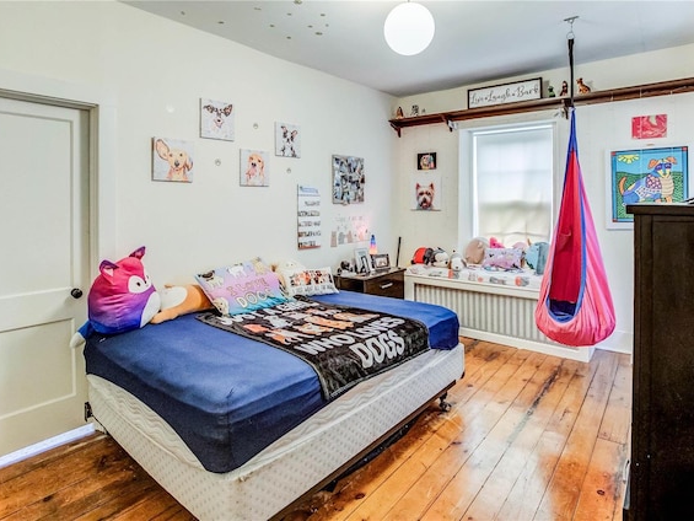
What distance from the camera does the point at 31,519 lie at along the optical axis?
183 centimetres

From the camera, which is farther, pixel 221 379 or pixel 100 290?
pixel 100 290

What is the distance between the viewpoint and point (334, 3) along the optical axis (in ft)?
8.68

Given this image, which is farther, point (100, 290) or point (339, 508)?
point (100, 290)

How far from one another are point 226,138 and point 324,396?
217cm

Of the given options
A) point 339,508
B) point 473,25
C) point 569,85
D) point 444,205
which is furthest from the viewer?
point 444,205

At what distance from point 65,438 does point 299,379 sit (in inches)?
66.4

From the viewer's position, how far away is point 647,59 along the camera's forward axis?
3.60m

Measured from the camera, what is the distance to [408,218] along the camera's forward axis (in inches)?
199

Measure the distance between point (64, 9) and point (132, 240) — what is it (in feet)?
4.36

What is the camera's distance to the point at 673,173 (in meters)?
3.49

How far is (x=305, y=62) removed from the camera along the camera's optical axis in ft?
12.2

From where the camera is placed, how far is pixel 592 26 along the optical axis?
308 cm

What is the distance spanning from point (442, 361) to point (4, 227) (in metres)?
2.61

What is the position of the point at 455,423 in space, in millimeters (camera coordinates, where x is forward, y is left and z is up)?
(2671, -665, -1003)

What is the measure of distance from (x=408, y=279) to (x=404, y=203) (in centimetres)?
97

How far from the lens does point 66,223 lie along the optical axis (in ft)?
8.24

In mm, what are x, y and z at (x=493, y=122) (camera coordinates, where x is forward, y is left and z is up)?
(4368, -1468, 1390)

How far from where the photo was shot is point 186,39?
2951 mm

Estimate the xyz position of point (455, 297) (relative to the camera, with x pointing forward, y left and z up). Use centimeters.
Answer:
(442, -110, -38)

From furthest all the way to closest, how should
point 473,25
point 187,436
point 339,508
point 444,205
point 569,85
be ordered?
point 444,205, point 569,85, point 473,25, point 339,508, point 187,436

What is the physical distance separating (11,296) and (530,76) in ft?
14.6
